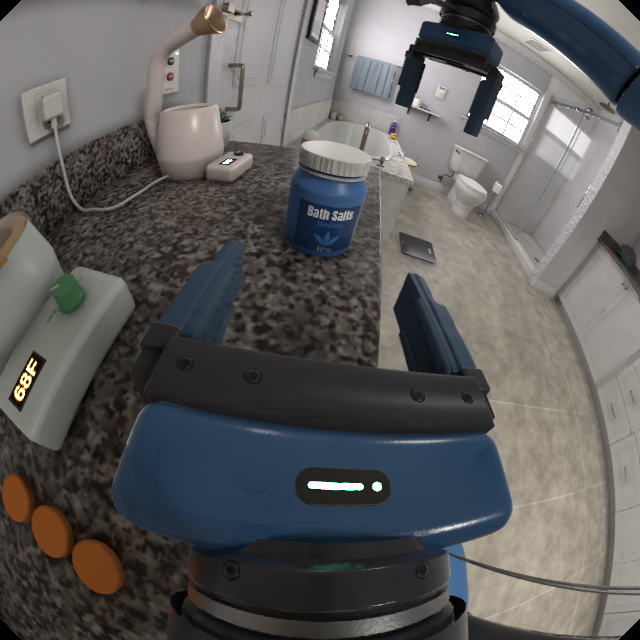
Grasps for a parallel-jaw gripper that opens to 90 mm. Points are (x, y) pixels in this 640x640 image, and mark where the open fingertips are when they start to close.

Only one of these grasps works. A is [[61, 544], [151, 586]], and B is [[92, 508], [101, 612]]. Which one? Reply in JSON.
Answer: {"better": "B", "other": "blocked"}

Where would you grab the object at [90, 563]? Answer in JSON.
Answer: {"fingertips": [[95, 528], [107, 601]]}

